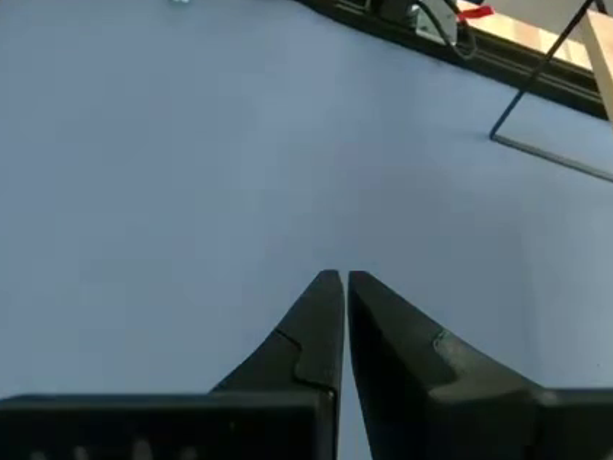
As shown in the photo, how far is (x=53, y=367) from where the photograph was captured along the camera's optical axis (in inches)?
10.46

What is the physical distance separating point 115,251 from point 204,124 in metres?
0.14

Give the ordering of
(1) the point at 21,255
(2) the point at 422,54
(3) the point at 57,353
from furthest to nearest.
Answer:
(2) the point at 422,54, (1) the point at 21,255, (3) the point at 57,353

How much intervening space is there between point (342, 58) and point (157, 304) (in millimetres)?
346

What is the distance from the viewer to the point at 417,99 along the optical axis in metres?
0.50

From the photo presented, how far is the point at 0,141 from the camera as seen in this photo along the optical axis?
1.137 ft

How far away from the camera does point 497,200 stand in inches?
17.14

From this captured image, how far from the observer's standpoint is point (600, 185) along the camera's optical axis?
48.6 cm

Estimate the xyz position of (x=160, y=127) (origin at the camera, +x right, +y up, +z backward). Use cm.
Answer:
(-12.2, 8.6, -39.3)

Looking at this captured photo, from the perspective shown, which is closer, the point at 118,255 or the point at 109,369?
the point at 109,369

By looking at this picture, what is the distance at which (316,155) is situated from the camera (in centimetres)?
41.6

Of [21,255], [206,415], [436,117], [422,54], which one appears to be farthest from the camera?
[422,54]

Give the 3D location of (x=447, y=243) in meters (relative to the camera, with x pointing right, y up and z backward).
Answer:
(0.116, -0.011, -0.389)

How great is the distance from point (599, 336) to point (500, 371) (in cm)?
37.0

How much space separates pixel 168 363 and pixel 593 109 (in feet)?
1.83

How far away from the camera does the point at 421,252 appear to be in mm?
377

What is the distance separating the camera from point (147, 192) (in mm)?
351

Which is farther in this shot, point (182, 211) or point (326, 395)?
point (182, 211)

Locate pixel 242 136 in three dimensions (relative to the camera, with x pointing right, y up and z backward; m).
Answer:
(-0.055, 0.082, -0.408)

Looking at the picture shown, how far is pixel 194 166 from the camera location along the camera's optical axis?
14.80 inches

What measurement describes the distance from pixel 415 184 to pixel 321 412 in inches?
15.89

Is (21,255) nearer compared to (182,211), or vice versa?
(21,255)

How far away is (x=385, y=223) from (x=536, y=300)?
0.439 feet
